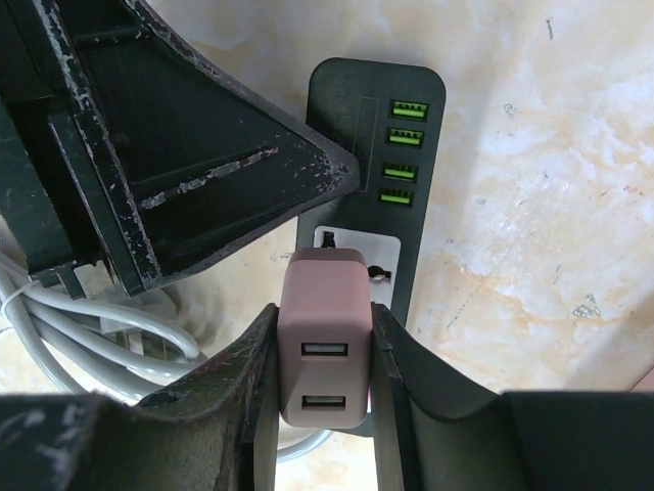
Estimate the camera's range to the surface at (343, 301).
Close to 12.3 centimetres.

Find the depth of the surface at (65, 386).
Somewhere near 21.5 centimetres.

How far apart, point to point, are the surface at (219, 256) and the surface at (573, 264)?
My estimate is 15.0 centimetres.

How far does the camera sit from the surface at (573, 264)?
18.7 centimetres, roughly.

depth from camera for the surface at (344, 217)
Around 16.9 centimetres.

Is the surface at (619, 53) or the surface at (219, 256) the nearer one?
The surface at (219, 256) sits closer.

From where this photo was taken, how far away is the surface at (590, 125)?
About 16.9 centimetres from the camera.

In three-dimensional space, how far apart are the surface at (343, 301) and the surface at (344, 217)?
I'd say 5.3 centimetres.

